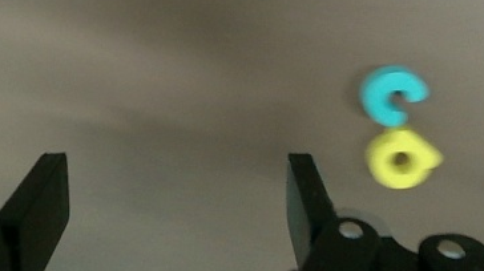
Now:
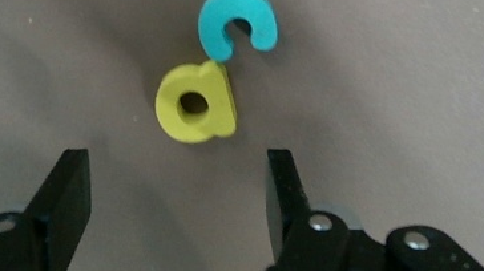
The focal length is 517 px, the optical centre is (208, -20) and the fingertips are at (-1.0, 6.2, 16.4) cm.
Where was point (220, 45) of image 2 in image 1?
[390, 113]
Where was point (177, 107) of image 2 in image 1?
[388, 168]
